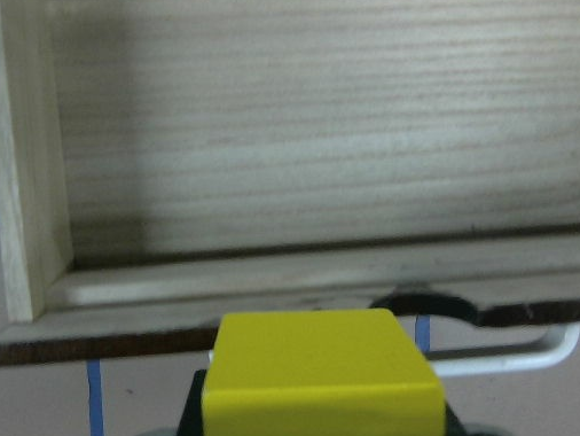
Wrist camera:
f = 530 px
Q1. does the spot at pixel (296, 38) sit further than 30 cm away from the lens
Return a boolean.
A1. False

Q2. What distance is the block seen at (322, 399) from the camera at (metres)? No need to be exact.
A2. Approx. 0.11 m

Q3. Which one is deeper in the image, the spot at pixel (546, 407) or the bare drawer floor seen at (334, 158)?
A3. The spot at pixel (546, 407)

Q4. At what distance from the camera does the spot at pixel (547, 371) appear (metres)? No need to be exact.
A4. Approx. 0.37 m

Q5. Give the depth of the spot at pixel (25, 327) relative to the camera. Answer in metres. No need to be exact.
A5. Approx. 0.21 m

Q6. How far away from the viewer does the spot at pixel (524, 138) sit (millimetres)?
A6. Approx. 271 mm

